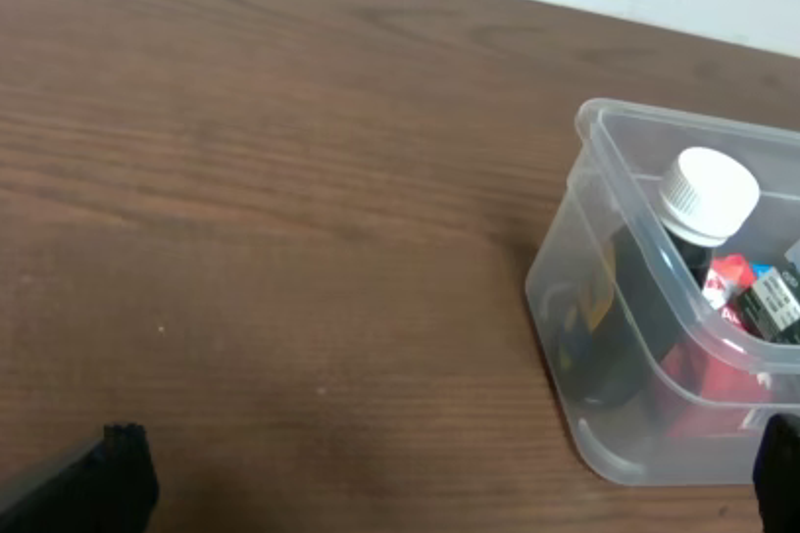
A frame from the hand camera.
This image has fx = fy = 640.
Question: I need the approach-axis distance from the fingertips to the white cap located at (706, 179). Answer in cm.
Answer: 12.4 centimeters.

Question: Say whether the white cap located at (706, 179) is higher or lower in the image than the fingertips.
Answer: Higher.

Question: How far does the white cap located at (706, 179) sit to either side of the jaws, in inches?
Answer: Right by 3.5 inches.

